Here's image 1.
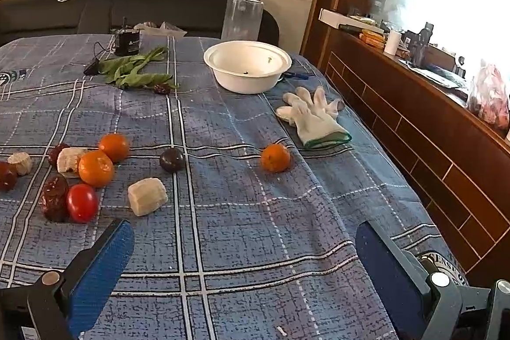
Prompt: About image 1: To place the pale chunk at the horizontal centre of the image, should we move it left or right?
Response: Right

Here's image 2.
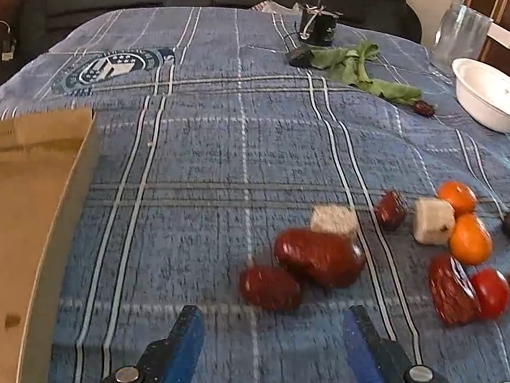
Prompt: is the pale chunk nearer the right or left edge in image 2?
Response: Right

